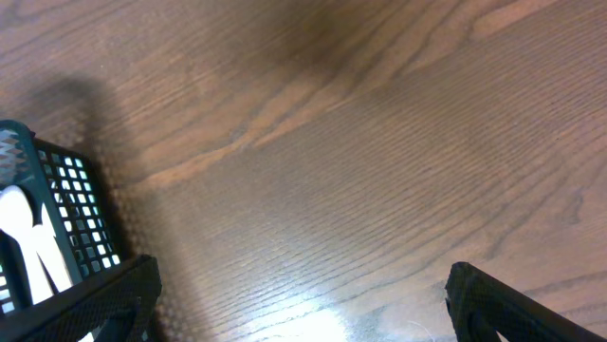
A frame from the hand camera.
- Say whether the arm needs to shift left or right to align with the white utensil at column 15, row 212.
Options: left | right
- left
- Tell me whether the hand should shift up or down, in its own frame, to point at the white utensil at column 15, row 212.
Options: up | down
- down
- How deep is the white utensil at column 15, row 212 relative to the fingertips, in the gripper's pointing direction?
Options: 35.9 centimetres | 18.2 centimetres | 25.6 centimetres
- 18.2 centimetres
